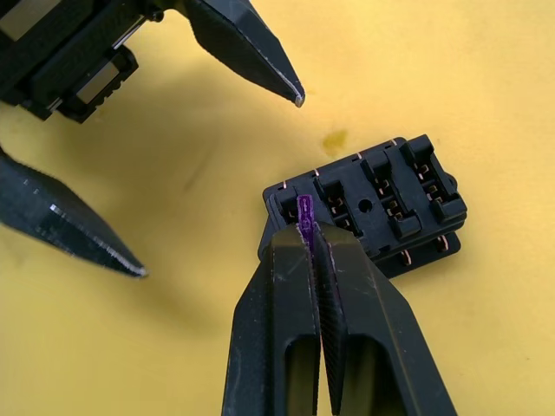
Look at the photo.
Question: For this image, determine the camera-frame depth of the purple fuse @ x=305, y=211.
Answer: 115 mm

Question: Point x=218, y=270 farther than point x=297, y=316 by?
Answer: 83 mm

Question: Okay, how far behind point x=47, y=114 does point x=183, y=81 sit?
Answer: 35 mm

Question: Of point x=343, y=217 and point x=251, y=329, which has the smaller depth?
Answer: Point x=251, y=329

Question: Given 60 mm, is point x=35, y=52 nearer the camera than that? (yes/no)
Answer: No

